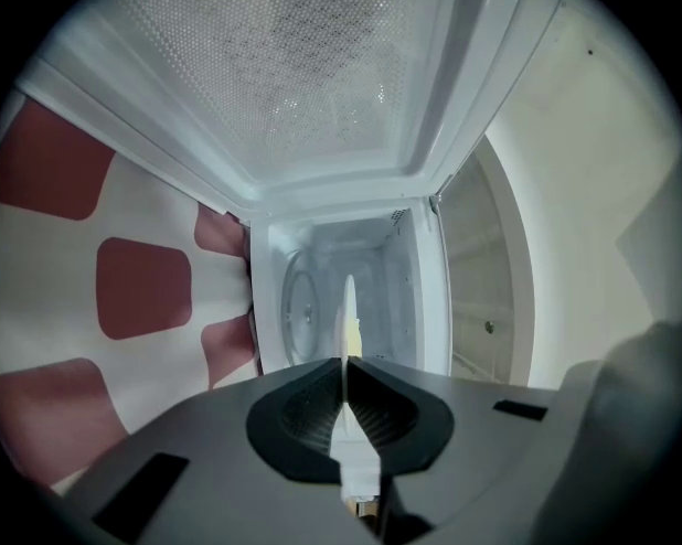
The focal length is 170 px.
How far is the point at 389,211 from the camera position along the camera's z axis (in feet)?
0.623

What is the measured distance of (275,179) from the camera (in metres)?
0.133

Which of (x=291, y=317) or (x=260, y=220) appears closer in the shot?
(x=260, y=220)

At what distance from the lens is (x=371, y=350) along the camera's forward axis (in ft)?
1.354

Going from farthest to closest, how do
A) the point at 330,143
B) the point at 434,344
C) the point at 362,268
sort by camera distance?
the point at 362,268 > the point at 434,344 > the point at 330,143

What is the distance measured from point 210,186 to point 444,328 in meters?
0.278

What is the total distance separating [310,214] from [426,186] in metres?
0.130

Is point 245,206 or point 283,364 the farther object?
point 283,364

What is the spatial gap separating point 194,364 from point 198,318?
4.4 cm

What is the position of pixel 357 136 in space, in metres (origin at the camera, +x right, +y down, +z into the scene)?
(0.012, -0.096, 0.098)

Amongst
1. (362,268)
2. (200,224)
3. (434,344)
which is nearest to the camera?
(200,224)

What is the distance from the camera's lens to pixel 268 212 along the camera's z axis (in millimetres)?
176

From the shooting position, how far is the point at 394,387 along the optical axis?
0.201 feet

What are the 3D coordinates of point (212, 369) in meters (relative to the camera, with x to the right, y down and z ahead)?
(-0.132, 0.099, 0.131)

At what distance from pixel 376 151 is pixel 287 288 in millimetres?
197

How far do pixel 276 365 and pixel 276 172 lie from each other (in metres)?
0.214

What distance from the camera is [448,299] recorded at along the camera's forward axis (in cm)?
17.2

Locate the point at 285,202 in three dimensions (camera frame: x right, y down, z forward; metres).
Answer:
(-0.059, -0.074, 0.163)

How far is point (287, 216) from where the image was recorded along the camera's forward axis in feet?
0.625

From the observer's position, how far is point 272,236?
204mm

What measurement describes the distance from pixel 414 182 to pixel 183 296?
24.0 centimetres

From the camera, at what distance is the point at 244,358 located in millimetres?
182

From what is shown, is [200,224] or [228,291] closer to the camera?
[200,224]
